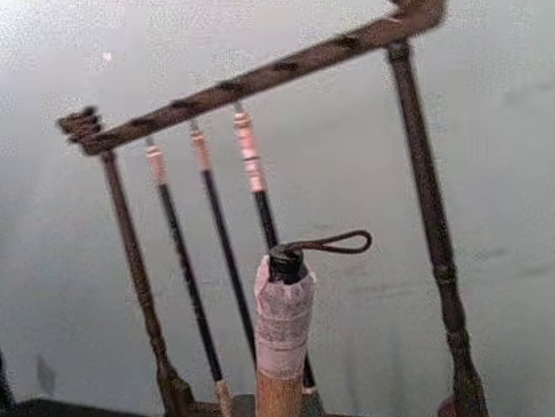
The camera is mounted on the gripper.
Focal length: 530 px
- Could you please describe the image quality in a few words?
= Soft, grainy and low in detail
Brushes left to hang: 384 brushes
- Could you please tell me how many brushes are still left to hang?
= 384 brushes
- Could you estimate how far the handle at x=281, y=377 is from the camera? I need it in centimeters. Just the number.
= 12.7
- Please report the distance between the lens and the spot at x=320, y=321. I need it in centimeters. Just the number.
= 49.7
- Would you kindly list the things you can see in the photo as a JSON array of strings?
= ["dark wooden rack", "three hanging brushes with dark handles", "wooden stick with a pale wrapped end", "dark cord loop", "plain grey background"]
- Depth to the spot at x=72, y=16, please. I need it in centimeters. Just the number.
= 59.3
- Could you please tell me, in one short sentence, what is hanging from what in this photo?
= Three slender, dark-handled brushes are hanging from the crossbar of a dark wooden rack.
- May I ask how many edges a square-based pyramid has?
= Eight edges
